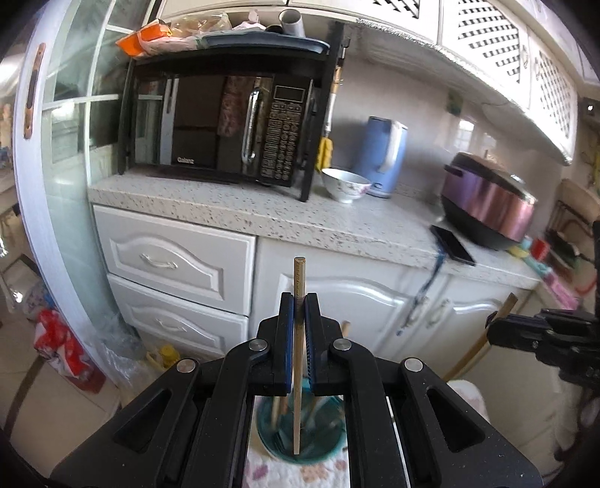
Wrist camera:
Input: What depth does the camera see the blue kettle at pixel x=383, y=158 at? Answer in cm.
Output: 59.4
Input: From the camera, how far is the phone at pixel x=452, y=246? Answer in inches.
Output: 17.3
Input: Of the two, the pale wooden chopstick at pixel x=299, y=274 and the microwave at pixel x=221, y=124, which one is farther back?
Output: microwave
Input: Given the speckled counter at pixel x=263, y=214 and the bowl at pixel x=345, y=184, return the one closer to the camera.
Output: speckled counter
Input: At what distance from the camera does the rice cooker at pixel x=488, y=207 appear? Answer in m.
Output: 0.471
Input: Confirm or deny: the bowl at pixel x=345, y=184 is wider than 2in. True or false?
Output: true
